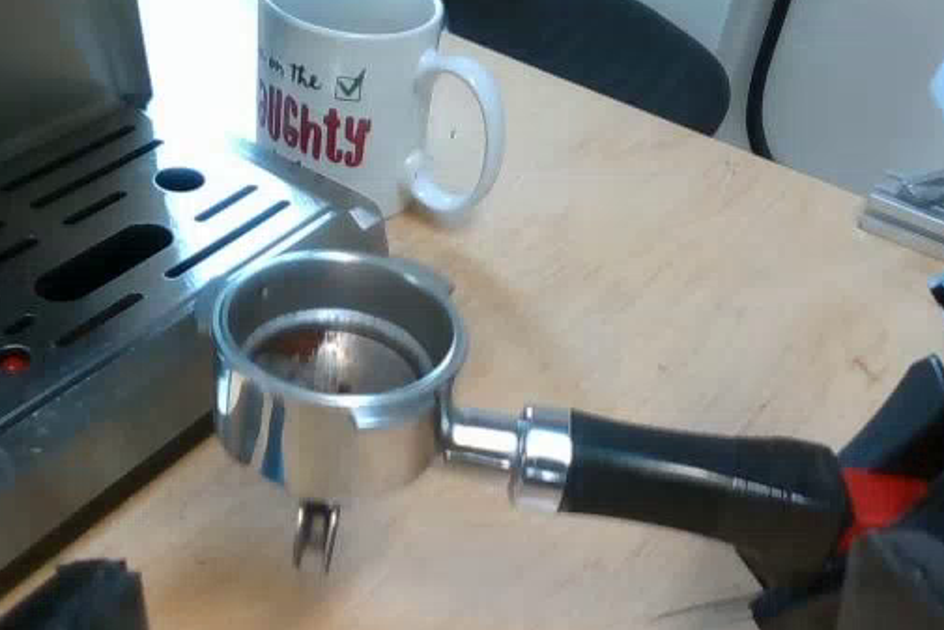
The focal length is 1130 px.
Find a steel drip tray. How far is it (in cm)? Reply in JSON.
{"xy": [30, 356], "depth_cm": 35.2}
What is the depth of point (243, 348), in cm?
28.3
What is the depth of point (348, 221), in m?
0.44
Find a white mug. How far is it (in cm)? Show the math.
Position in the image: (350, 62)
Edges: (258, 87), (496, 87)
Span in the image = 496 - 258 = 238 px
Real span ~ 10.8 cm
Distance = focal length * real span / span in the image = 1130 * 10.8 / 238 = 51.3 cm
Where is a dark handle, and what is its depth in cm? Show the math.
Position in the image: (767, 496)
Edges: (566, 484), (848, 520)
Span in the image = sqrt((848 - 566)**2 + (520 - 484)**2) = 284 px
Real span ~ 6.9 cm
Distance = focal length * real span / span in the image = 1130 * 6.9 / 284 = 27.5 cm
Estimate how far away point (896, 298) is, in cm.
55.2
